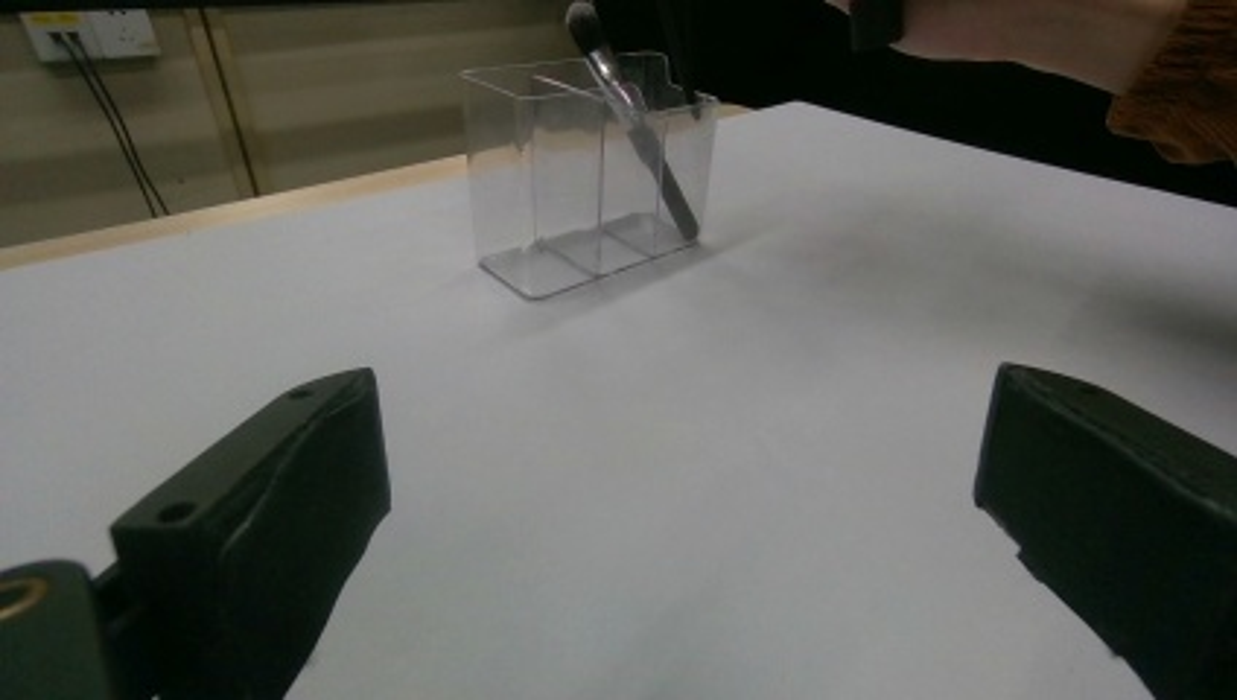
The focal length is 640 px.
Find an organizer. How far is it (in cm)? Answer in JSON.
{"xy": [579, 217], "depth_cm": 31.4}
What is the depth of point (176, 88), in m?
1.210
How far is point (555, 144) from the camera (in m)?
0.285
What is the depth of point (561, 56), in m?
1.755
